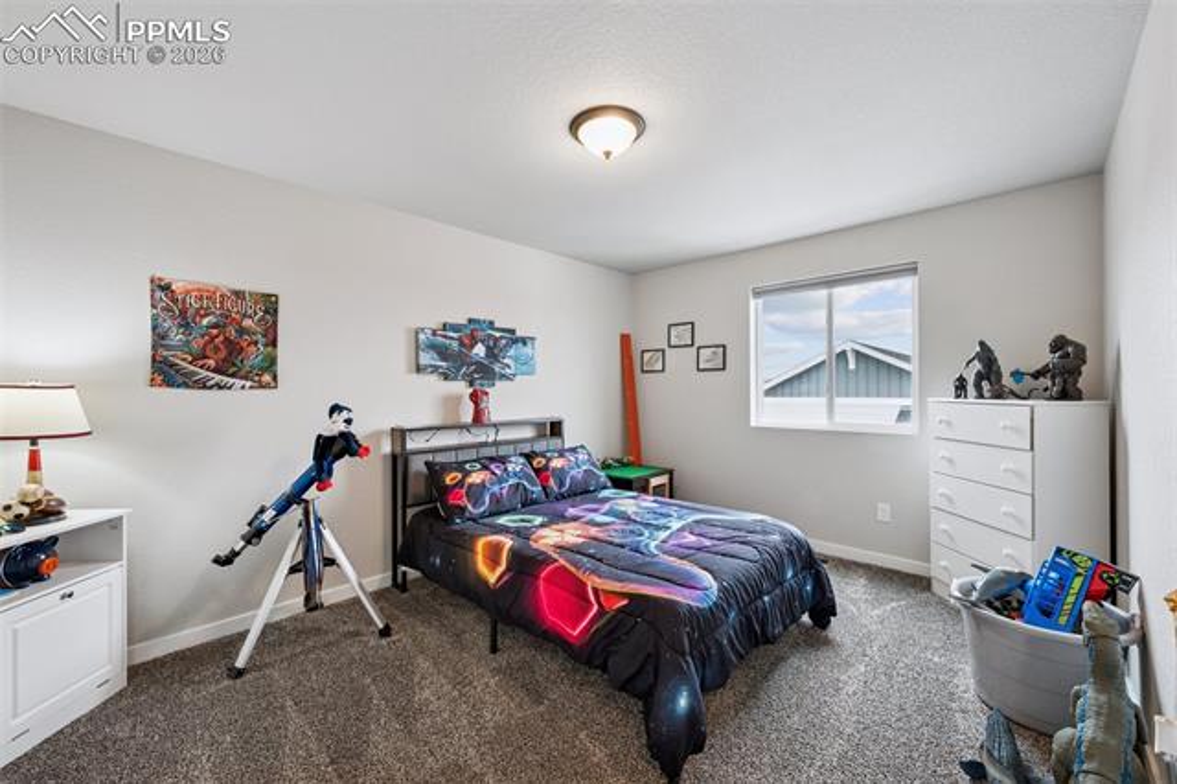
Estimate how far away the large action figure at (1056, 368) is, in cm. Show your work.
Opposite edges: (1059, 333), (1059, 400)
Real span ~ 33.2 cm
Span in the image = 400 - 333 = 67 px
Focal length ~ 460 px
Depth = focal length * real span / span in the image = 460 * 33.2 / 67 = 227.9 cm
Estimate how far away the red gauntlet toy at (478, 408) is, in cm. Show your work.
Opposite edges: (479, 386), (480, 424)
Real span ~ 27.3 cm
Span in the image = sqrt((480 - 479)**2 + (424 - 386)**2) = 38 px
Depth = focal length * real span / span in the image = 460 * 27.3 / 38 = 330.5 cm
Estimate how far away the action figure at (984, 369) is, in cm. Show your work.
Opposite edges: (978, 340), (1002, 398)
Real span ~ 35.8 cm
Span in the image = sqrt((1002 - 978)**2 + (398 - 340)**2) = 63 px
Depth = focal length * real span / span in the image = 460 * 35.8 / 63 = 261.4 cm
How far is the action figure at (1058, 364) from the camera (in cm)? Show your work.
Opposite edges: (1058, 334), (1058, 400)
Real span ~ 33.0 cm
Span in the image = 400 - 334 = 66 px
Depth = focal length * real span / span in the image = 460 * 33.0 / 66 = 230.0 cm
